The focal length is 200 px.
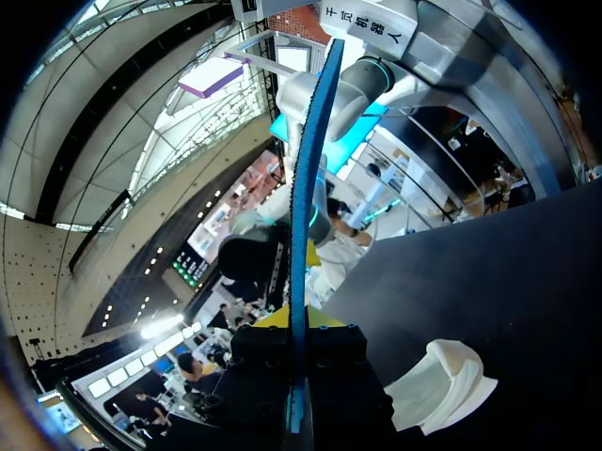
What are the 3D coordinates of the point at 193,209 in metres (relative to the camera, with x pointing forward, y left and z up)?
(6.215, 3.685, 0.739)

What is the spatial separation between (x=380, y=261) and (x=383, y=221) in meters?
3.66

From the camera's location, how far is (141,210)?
4.71 meters

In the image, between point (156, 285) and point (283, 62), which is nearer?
point (283, 62)

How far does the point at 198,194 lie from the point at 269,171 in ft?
8.77

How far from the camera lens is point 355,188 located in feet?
15.31

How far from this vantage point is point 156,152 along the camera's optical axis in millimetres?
4138

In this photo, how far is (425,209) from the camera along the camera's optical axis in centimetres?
183.8

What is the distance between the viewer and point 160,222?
491.4cm

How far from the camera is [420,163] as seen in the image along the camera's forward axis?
1594 millimetres

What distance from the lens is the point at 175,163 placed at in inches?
198.60

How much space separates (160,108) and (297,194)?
5129 millimetres

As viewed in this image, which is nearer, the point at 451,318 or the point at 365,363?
the point at 365,363

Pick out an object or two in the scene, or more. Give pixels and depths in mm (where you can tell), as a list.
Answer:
- insole (303, 188): 78 mm
- shoe (442, 381)

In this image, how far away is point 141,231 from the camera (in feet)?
15.27

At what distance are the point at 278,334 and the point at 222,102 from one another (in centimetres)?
597.7

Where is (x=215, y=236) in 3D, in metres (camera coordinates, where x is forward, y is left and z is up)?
(6.712, 2.989, -0.218)

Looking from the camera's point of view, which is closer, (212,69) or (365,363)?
(365,363)
